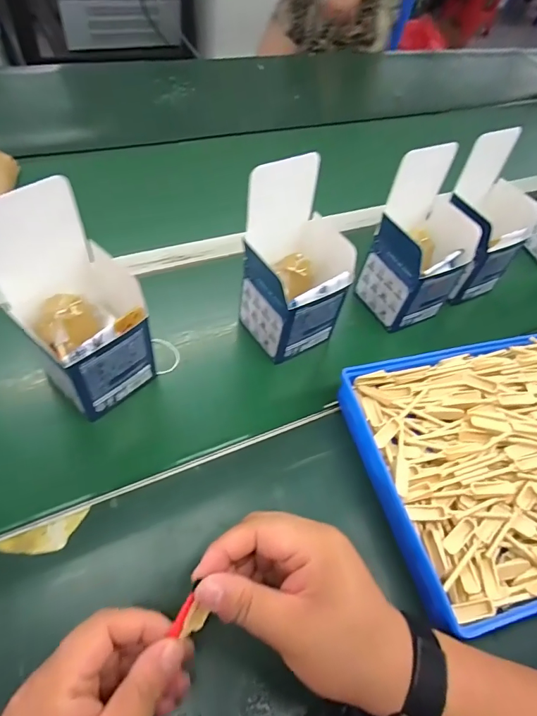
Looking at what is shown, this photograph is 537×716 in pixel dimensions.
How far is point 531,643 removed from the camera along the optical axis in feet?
1.026

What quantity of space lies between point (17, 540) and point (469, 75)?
1.358 metres

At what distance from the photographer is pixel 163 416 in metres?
0.450

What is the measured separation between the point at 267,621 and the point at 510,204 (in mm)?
533

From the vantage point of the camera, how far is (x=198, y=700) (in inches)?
11.46

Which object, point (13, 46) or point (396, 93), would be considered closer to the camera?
point (396, 93)

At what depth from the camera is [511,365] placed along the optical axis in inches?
17.57

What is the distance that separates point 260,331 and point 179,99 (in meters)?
0.581

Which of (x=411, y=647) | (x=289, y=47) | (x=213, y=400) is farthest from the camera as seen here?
(x=289, y=47)

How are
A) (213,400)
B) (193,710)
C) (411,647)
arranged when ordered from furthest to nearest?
(213,400), (193,710), (411,647)

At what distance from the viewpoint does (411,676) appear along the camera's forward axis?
0.769 feet

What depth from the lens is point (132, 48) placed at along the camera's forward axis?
1670mm

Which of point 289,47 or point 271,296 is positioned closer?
point 271,296

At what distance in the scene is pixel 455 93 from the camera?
1138mm

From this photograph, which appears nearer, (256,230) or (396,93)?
(256,230)

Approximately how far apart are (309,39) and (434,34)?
4.725 ft

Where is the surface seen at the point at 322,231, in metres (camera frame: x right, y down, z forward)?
(0.055, -0.129, 0.431)

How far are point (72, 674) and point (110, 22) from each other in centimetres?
204.5

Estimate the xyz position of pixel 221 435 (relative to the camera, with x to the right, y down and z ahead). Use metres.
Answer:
(-0.052, 0.085, 0.466)

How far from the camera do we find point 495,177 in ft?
1.710

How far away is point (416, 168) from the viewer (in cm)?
43.3

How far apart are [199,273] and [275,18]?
1.161m

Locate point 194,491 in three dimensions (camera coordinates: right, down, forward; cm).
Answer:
(-6.5, 11.7, 37.1)
